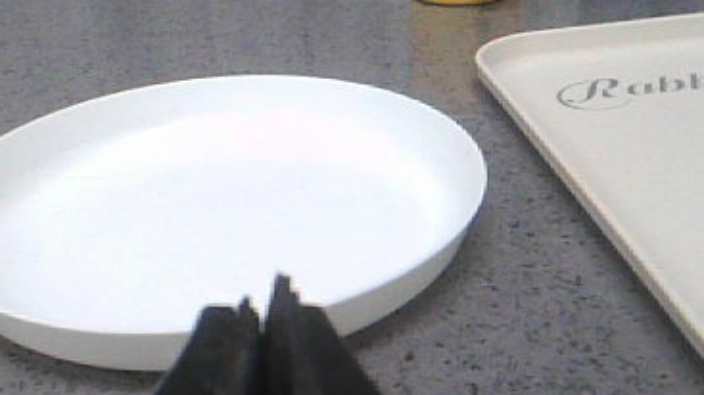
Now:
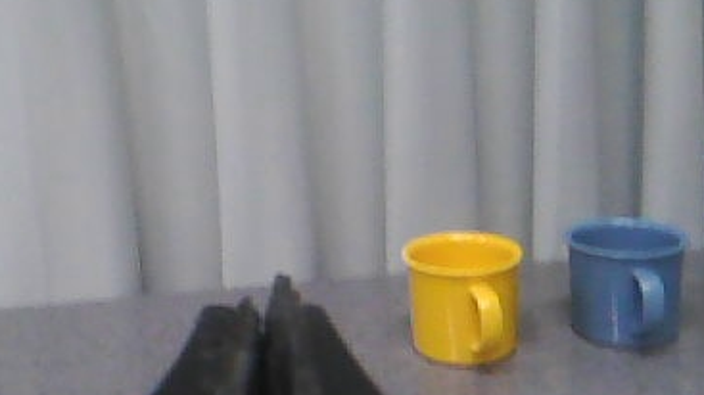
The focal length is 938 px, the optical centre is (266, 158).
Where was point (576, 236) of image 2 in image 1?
out of view
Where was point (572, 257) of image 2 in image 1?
out of view
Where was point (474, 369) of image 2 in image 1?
[474, 6]
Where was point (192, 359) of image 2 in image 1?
on the gripper
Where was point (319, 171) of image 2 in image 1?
out of view
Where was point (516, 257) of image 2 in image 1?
out of view
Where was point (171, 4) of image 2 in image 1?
out of view
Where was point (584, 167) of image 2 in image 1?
out of view
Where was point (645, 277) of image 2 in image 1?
out of view
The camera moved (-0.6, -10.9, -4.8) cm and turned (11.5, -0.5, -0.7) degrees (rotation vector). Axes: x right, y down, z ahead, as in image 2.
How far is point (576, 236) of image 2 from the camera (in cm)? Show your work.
In image 1: out of view, so can't triangulate
Depth by eye ≈ 64.1 cm
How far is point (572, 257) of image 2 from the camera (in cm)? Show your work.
In image 1: out of view, so can't triangulate
Depth by eye ≈ 62.5 cm
